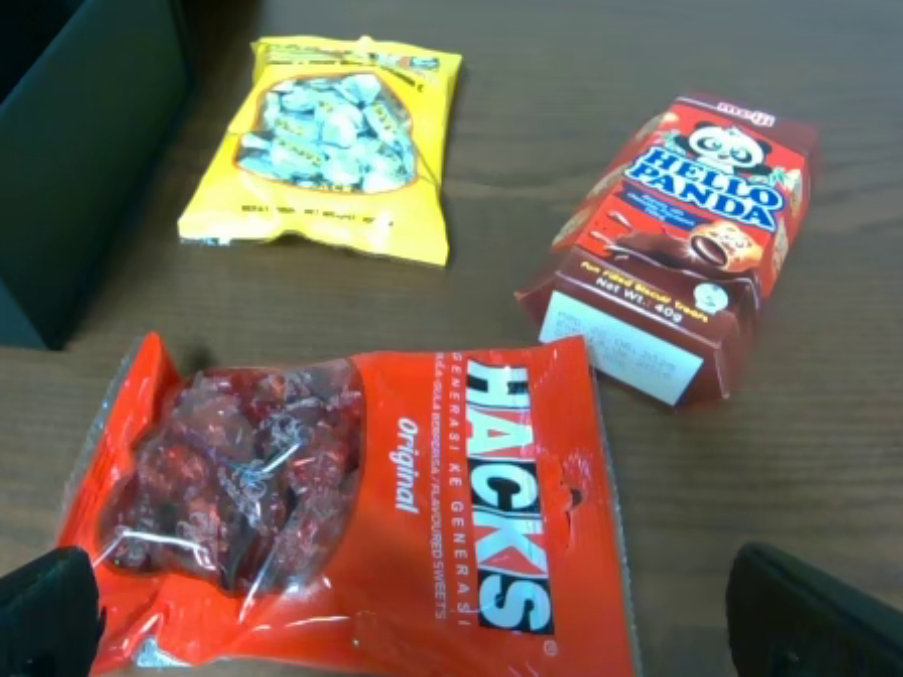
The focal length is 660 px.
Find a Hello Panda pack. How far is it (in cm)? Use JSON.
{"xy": [676, 238], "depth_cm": 23.3}
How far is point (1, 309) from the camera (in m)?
0.225
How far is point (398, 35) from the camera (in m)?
0.382
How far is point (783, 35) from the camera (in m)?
0.396
